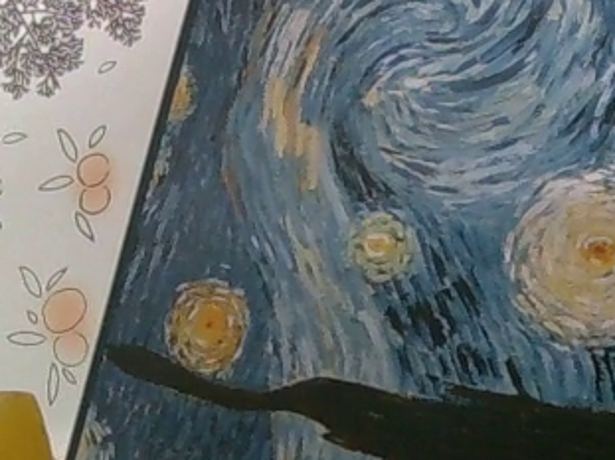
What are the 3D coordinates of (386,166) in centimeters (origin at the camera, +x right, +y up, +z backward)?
(1.1, 0.9, -10.7)

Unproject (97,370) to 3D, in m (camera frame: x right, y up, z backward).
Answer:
(-0.030, -0.020, -0.118)

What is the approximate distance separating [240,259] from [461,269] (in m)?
0.032

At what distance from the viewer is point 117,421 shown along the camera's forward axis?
116 mm

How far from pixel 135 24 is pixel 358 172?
127 mm

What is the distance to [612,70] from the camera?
0.099 metres

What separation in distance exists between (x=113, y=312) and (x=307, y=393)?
0.105 ft

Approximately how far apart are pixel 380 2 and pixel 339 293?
42 millimetres

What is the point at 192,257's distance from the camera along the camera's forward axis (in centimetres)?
11.5

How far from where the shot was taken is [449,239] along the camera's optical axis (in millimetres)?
104

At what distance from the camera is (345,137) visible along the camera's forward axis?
0.360 ft

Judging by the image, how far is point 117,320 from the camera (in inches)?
4.64

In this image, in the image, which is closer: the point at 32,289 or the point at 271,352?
the point at 271,352

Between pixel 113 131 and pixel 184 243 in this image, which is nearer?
pixel 184 243

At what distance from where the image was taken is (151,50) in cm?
21.0

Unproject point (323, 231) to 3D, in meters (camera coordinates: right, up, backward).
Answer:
(0.002, 0.000, -0.109)

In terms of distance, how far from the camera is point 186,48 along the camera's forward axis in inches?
4.71

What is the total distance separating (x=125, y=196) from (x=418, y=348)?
0.123 m

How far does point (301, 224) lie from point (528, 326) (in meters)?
0.034

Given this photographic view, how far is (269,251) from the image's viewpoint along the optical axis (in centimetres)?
11.2
